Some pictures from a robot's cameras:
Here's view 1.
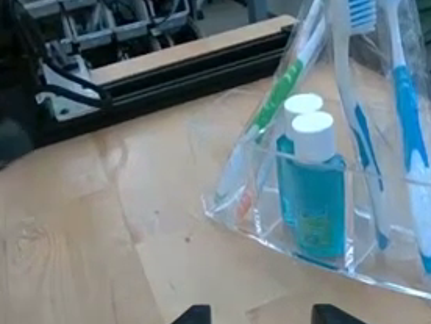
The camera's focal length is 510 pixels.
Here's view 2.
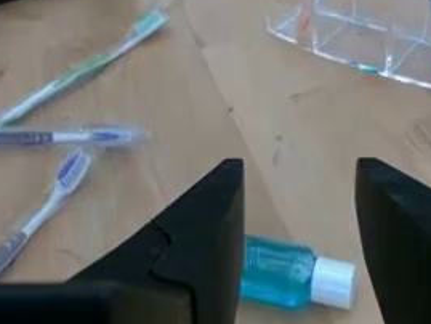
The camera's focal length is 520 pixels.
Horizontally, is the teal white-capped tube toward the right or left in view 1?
Right.
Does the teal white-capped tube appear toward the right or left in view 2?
Right.
